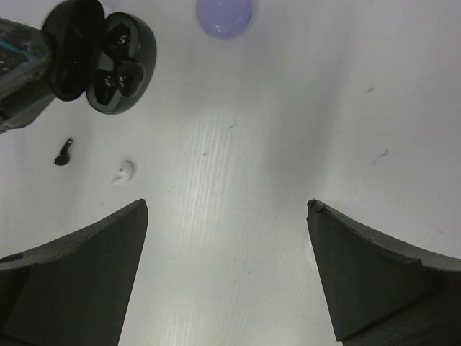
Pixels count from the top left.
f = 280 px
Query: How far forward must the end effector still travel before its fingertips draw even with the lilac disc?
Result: 17.3 centimetres
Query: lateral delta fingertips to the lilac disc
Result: Left 0.3 centimetres
